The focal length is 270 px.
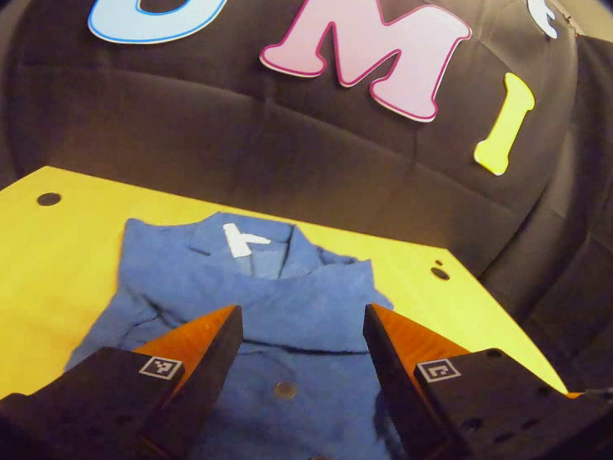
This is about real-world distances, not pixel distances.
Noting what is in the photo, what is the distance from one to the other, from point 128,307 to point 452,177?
0.666 metres

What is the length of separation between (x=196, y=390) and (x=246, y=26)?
507 mm

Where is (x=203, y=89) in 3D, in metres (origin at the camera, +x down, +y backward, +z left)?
(-0.272, -0.372, 0.177)

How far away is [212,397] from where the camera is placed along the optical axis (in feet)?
0.275

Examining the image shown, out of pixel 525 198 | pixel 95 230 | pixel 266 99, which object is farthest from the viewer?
pixel 525 198

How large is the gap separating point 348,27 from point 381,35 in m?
0.060

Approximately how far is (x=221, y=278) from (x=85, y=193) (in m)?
0.361

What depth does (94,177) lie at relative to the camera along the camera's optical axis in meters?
0.427

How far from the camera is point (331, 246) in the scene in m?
0.527

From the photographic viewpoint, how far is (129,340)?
198 mm

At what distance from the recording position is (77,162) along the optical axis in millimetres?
393

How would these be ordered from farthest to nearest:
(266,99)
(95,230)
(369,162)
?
(369,162) → (266,99) → (95,230)

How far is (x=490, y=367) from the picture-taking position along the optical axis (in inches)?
2.62

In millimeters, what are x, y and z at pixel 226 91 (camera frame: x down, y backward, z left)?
(-269, -383, 138)

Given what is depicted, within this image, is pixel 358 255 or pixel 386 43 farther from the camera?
pixel 358 255

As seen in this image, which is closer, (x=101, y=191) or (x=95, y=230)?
(x=95, y=230)

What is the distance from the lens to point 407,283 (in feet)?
1.587

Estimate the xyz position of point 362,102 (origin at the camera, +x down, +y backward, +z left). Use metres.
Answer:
(-0.256, -0.414, -0.101)

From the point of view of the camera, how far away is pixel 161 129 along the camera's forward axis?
0.402m

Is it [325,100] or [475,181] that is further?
[475,181]

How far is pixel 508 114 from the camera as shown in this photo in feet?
1.442

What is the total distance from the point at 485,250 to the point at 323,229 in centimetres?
60.8

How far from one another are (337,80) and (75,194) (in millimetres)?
556
